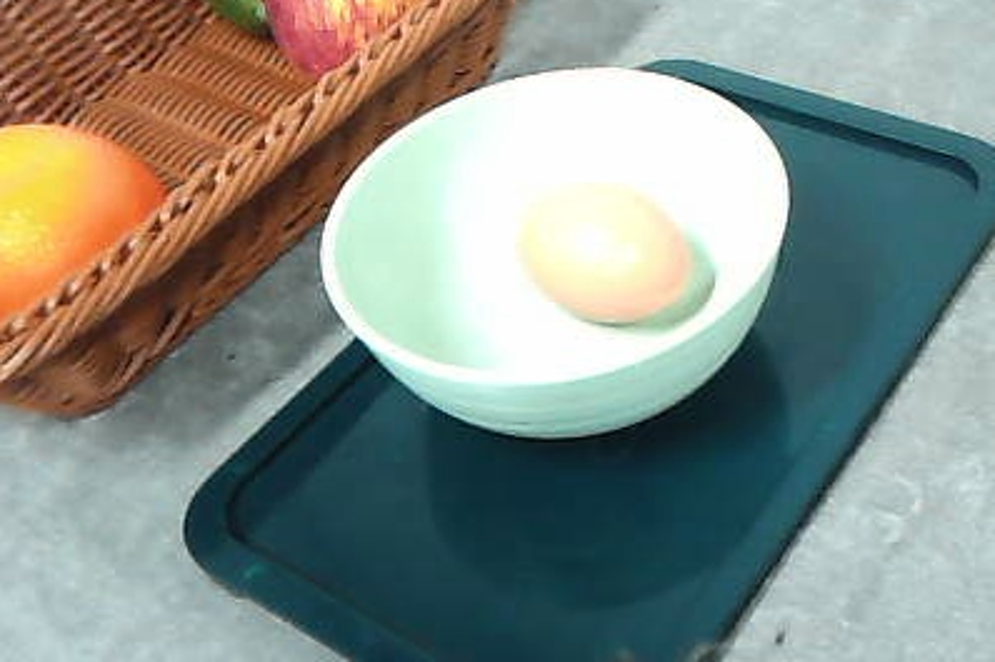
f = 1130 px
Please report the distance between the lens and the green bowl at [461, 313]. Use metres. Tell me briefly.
Measured from the camera, the green bowl at [461, 313] is 0.361 meters away.
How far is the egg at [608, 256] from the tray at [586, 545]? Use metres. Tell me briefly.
The straight-line distance between the egg at [608, 256] and the tray at [586, 545] is 0.089 meters.
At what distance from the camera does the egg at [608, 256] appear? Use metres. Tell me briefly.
The camera is separated from the egg at [608, 256] by 0.343 meters.
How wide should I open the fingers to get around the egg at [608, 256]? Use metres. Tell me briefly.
The breadth of the egg at [608, 256] is about 0.057 meters.
